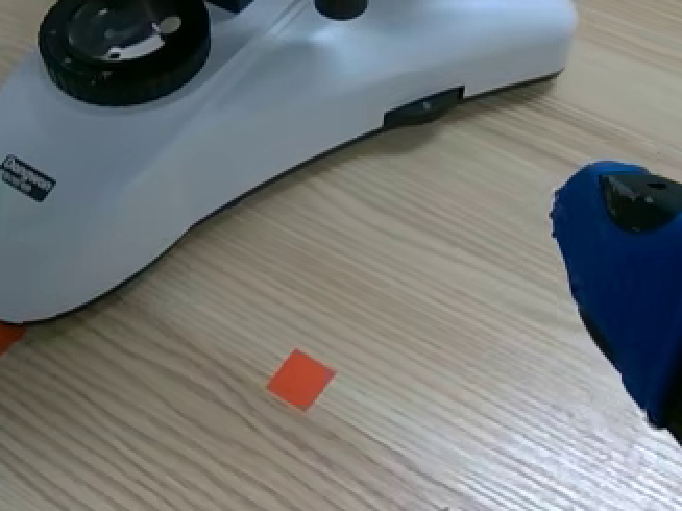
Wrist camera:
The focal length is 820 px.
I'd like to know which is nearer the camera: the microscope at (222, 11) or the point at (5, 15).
microscope at (222, 11)
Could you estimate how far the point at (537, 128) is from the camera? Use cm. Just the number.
39.9
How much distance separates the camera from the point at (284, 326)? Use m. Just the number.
0.337
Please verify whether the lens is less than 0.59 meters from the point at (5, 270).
Yes
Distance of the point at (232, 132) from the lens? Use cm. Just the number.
32.1
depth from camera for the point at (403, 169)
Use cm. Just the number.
38.3
